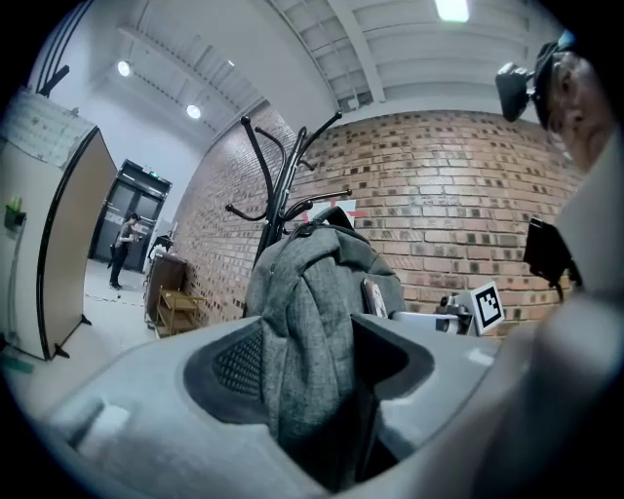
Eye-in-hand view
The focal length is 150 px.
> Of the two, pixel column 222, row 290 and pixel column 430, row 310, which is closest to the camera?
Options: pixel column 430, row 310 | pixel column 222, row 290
pixel column 430, row 310
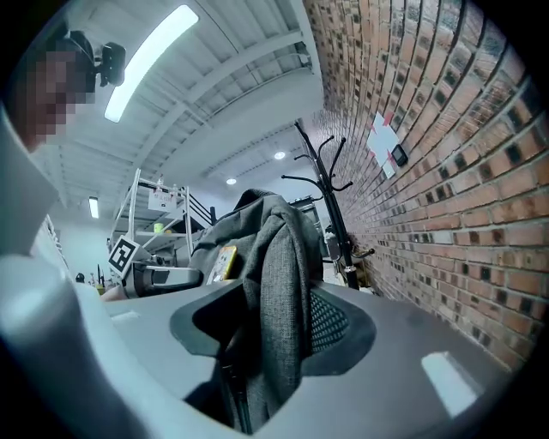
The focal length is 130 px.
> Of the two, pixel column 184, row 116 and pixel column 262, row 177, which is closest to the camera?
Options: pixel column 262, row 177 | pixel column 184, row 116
pixel column 184, row 116
